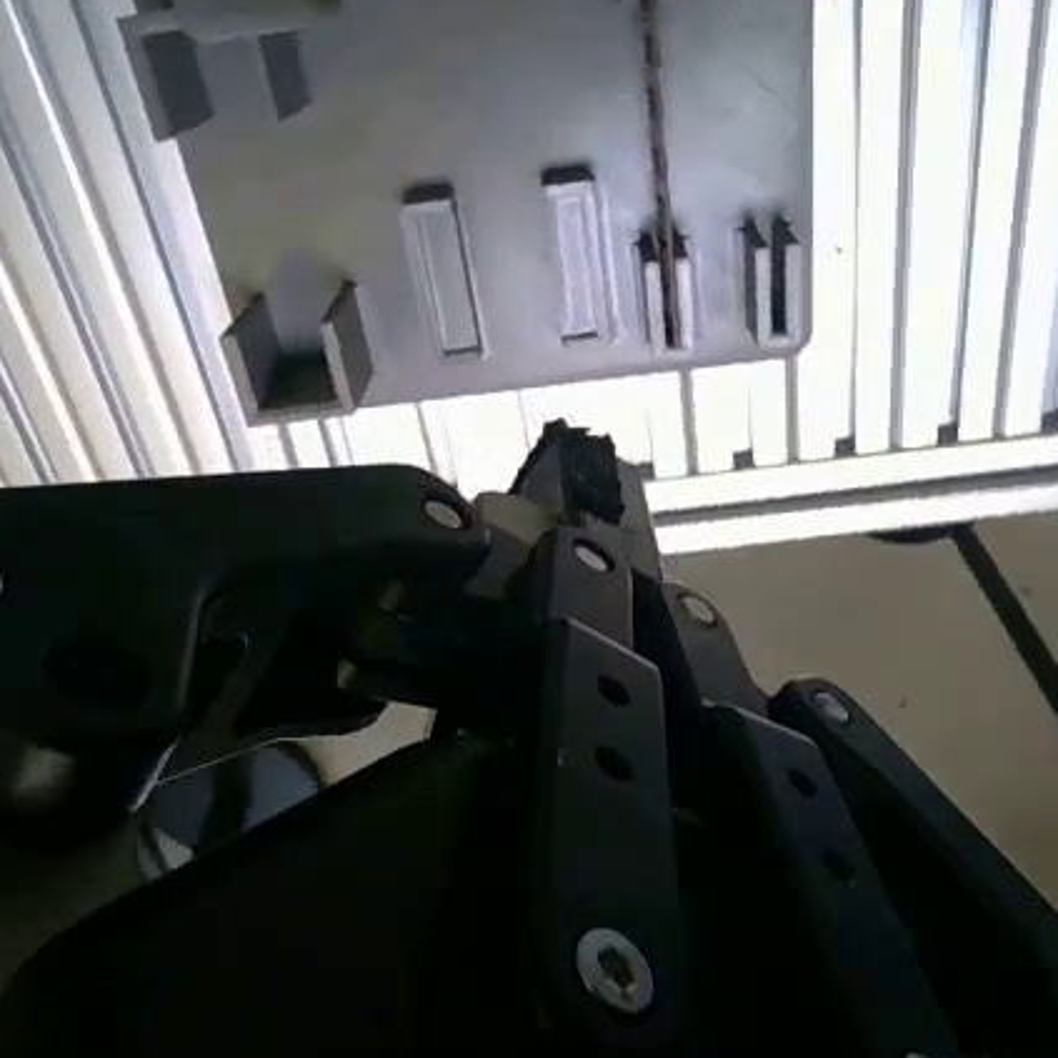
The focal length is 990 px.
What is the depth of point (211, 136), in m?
0.321
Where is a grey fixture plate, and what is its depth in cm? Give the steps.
Pixel: (416, 158)
Opposite edges: (191, 173), (806, 173)
Size in pixels = 806 - 191 = 615 px
True size ≈ 20.4 cm
Depth = focal length · true size / size in pixels = 990 · 20.4 / 615 = 32.8 cm
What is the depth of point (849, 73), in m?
0.316
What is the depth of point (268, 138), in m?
0.321
